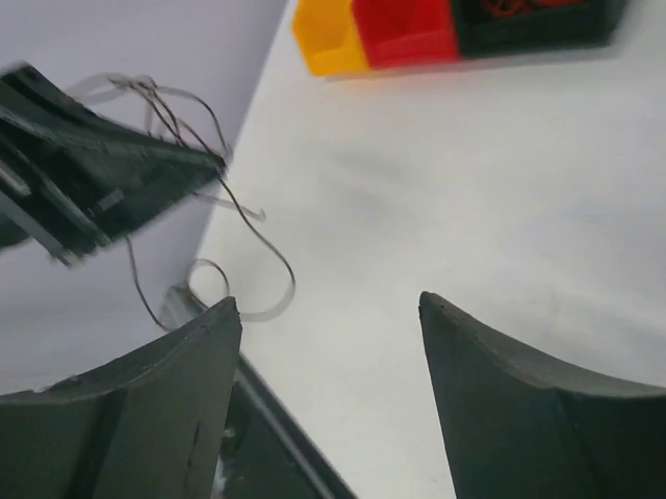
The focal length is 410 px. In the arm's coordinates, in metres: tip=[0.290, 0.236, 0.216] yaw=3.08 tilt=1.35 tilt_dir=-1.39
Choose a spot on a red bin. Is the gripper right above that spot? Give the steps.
Red bin: pixel (396, 28)
Going straight down, the gripper lands at: (547, 350)
Gap right in the picture ≈ -0.080 m
Gap up in the picture ≈ 0.347 m
Picture right, in the arm's axes = (cos(yaw), sin(yaw)) = (cos(3.08), sin(3.08)) = (-0.998, 0.062)
Picture up, in the arm's axes = (-sin(yaw), cos(yaw)) = (-0.062, -0.998)
Move = gap right × picture right + gap up × picture up = -0.080 × (-0.998, 0.062) + 0.347 × (-0.062, -0.998) = (0.058, -0.351) m
New position = tip + move = (0.290, 0.236) + (0.058, -0.351) = (0.348, -0.115) m
Length of the move = √(0.058² + (-0.351)²) = 0.356 m
Lined up (within 0.02 m)? 0.356 ≥ 0.02, so no
